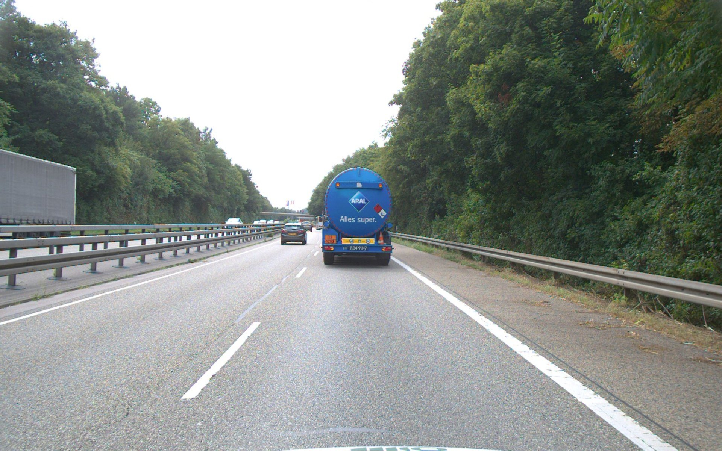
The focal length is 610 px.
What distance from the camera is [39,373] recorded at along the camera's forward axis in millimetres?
6112

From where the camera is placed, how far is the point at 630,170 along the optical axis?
18.1m

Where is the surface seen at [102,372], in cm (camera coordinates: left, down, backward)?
(270, 146, -618)

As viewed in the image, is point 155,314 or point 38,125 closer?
point 155,314

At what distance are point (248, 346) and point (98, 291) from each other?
7.24 meters

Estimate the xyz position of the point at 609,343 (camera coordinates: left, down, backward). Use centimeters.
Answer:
(-322, 154, -805)

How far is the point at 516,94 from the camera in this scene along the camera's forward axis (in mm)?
20623

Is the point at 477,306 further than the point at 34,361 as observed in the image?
Yes

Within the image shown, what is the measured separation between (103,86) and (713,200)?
53856 mm

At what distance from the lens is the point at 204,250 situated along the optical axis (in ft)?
96.5

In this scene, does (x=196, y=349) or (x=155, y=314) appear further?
(x=155, y=314)

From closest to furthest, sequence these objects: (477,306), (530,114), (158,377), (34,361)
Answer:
(158,377) → (34,361) → (477,306) → (530,114)

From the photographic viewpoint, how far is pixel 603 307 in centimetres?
1134

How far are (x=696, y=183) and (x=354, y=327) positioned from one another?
9.40 meters

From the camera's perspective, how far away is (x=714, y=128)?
1320 cm

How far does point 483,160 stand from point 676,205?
14795 millimetres

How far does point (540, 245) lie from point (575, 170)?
4.32m

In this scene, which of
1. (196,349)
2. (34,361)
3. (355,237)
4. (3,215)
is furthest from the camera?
(3,215)

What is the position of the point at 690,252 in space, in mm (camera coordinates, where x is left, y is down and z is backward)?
(-7523, 678, -14105)

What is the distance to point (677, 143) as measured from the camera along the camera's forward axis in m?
13.7

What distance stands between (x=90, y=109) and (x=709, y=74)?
4799 cm

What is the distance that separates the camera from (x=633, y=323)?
9.85 m

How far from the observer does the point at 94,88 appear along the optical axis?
185 ft
